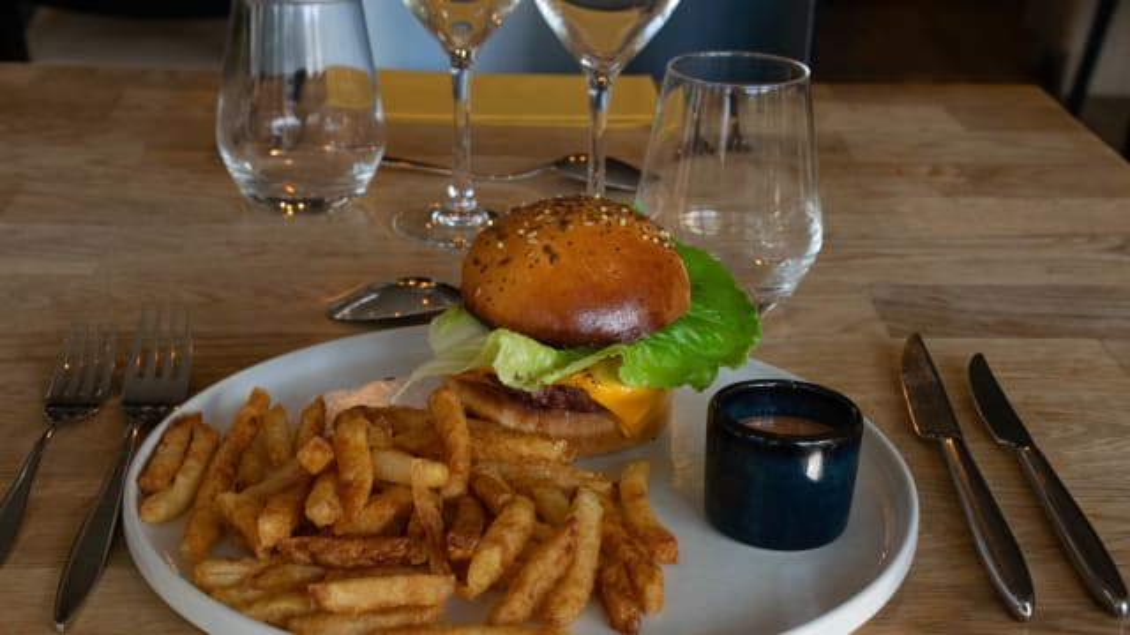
What length does the sesame seed bun at (576, 274) have? No need to be exact.
Answer: roughly 10 cm
longest dimension the yellow napkin at (512, 99)
No need to be exact.
Answer: roughly 19 cm
Do you know how wide the drinking glass at (738, 166) is? No need to be exact.
Answer: roughly 9 cm
Please, the length of the drinking glass at (738, 166)? No need to be exact.
Answer: roughly 13 cm
Is the blue ceramic dipping bowl at (781, 463)'s width under 3 cm?
Answer: nope
